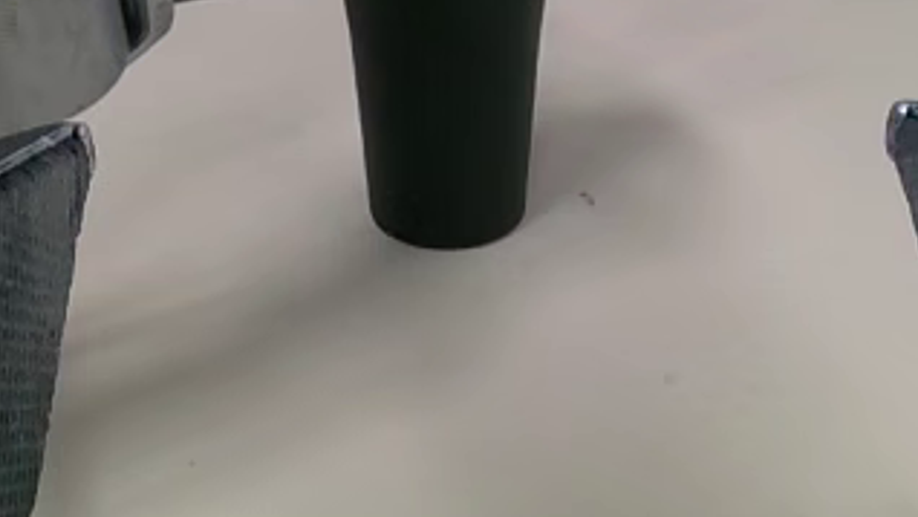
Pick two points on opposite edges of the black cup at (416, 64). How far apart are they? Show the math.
Actual size ≈ 6.3 cm
Edge pixels: (352, 57), (535, 79)
Size in pixels = √((535 - 352)² + (79 - 57)²) = 184 px
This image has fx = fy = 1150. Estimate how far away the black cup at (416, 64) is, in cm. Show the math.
Distance from the camera = focal length · actual size / size in pixels = 1150 · 6.3 / 184 = 39.4 cm
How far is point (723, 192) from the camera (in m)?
0.432
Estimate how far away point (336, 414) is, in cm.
33.1
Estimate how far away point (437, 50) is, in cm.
37.0
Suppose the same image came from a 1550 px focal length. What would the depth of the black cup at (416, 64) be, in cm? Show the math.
Distance from the camera = focal length · actual size / size in pixels = 1550 · 6.3 / 184 = 53.1 cm
